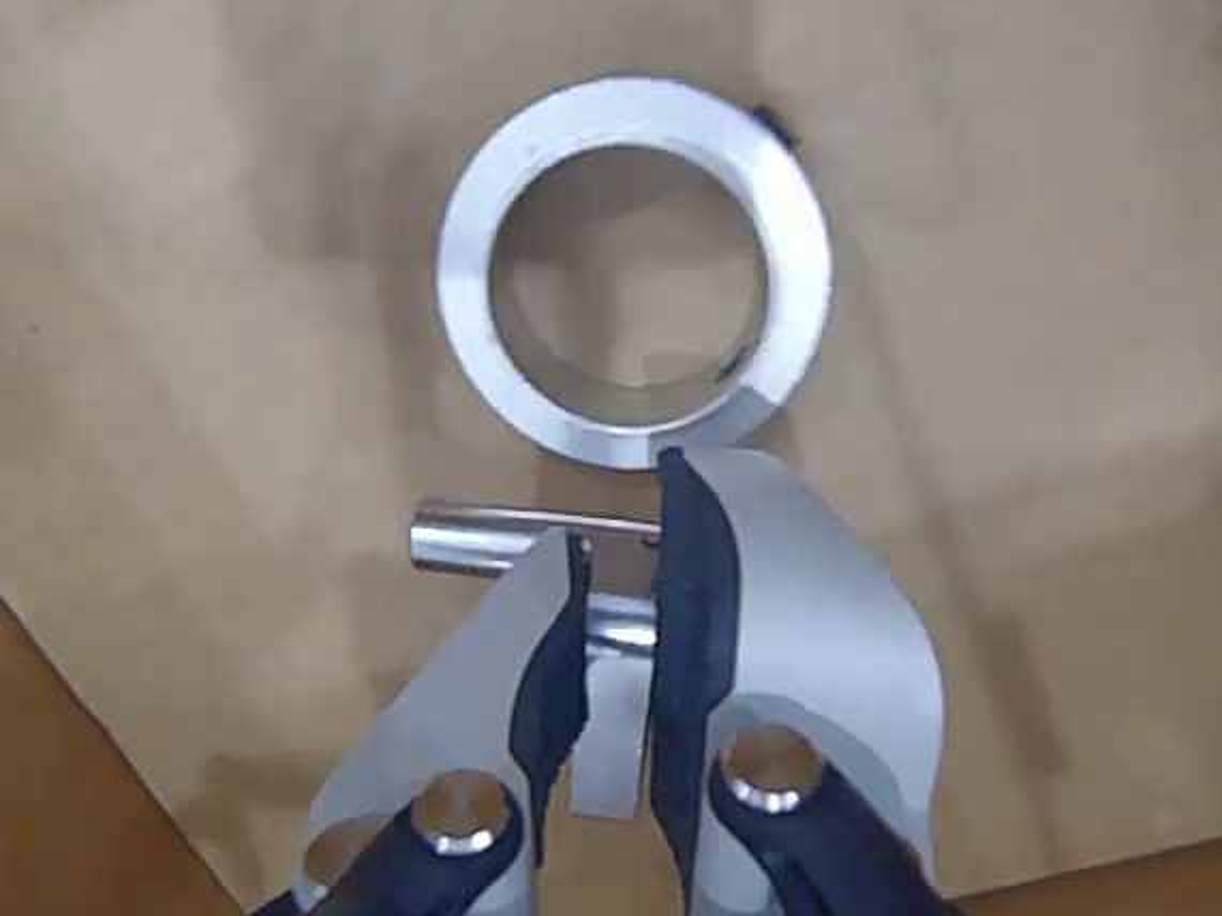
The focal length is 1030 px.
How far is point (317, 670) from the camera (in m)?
0.178
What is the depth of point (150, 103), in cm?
13.5
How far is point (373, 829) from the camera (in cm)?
8.6
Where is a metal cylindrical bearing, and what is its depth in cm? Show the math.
Pixel: (728, 142)
Opposite edges: (446, 324), (822, 214)
Size in the image = sqrt((822 - 446)**2 + (324 - 214)**2) = 392 px
Real size ~ 4.9 cm
Distance = focal length * real size / size in the image = 1030 * 4.9 / 392 = 12.9 cm
